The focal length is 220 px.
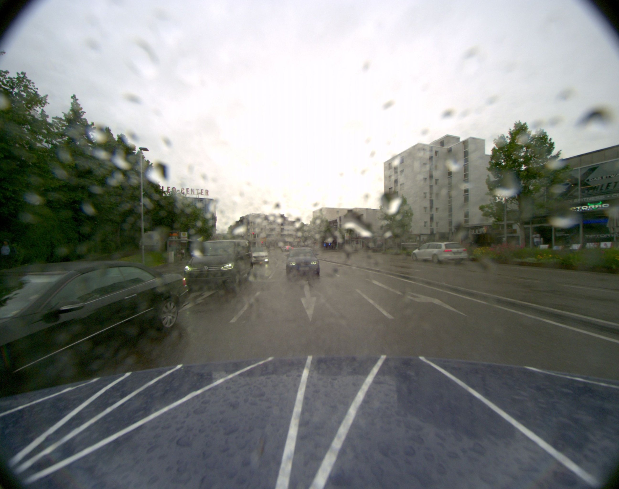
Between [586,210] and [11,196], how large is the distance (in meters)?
36.9

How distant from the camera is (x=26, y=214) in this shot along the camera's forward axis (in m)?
13.3

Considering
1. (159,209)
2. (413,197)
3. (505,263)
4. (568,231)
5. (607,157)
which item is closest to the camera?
(505,263)

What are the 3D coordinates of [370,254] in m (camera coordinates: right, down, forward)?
(8.13, 0.99, 29.42)

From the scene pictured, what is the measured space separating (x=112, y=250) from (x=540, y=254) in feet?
115

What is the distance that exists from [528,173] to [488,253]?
9020 millimetres

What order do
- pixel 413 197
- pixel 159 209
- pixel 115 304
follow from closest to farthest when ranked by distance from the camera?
pixel 115 304, pixel 159 209, pixel 413 197

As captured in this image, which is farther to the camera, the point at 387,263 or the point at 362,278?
the point at 387,263

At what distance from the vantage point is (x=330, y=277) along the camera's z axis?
10800 mm

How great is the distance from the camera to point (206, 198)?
1803 inches

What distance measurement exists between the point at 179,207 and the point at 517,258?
120 ft

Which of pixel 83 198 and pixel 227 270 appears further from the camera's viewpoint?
pixel 83 198

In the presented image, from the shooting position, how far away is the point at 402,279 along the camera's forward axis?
9.53m

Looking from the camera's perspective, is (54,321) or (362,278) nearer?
(54,321)

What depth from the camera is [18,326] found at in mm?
2082

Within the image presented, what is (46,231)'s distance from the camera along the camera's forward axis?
14553mm

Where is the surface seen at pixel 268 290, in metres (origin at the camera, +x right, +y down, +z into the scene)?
(-1.58, 1.65, 8.20)

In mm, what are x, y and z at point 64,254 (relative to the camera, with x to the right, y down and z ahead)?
(-18388, 598, 16244)

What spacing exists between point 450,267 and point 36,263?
25715 millimetres

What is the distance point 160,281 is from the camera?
4.57 meters

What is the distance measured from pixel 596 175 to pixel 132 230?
49.1 metres

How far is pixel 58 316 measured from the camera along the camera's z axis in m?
2.83

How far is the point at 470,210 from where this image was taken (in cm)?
3882
